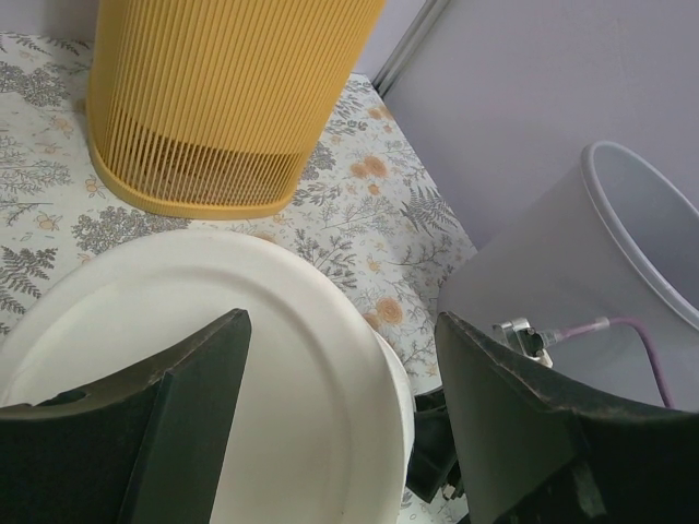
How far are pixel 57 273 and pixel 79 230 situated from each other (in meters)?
0.05

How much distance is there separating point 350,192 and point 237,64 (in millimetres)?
308

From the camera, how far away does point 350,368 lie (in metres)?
0.15

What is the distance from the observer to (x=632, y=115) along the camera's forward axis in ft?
1.85

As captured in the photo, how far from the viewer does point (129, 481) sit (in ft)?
0.23

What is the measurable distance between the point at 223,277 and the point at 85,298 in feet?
0.15

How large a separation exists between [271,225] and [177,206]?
0.12 metres

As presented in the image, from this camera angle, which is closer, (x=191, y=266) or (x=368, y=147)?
(x=191, y=266)

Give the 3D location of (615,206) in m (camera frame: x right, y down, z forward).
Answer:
(0.336, -0.078, 0.535)

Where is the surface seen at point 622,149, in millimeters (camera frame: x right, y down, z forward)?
(315, -139, 489)

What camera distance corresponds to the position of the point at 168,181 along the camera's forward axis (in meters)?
0.43

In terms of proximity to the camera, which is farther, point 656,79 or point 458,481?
point 656,79

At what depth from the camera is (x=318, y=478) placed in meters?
0.15

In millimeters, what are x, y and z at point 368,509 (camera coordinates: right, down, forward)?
(6, 80, 139)

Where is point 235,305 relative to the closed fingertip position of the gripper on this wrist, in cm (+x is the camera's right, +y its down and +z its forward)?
(-3.9, -0.5, 0.7)

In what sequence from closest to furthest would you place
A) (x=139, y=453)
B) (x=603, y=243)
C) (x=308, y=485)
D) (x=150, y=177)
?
(x=139, y=453) → (x=308, y=485) → (x=603, y=243) → (x=150, y=177)

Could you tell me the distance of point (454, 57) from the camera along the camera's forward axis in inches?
29.12

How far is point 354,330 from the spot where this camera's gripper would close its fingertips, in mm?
7

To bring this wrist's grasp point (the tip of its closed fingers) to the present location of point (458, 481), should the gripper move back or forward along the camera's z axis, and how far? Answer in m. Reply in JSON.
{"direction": "forward", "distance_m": 0.171}

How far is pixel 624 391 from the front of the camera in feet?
1.43

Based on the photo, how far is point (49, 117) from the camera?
0.45 metres

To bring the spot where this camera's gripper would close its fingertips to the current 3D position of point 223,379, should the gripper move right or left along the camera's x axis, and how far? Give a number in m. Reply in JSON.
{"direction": "left", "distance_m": 0.033}

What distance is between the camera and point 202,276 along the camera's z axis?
0.507 feet

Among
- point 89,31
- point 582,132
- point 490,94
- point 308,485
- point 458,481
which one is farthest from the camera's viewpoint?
point 490,94

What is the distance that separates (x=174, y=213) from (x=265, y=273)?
0.35 m

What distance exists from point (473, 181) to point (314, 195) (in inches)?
12.68

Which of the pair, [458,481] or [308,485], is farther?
[458,481]
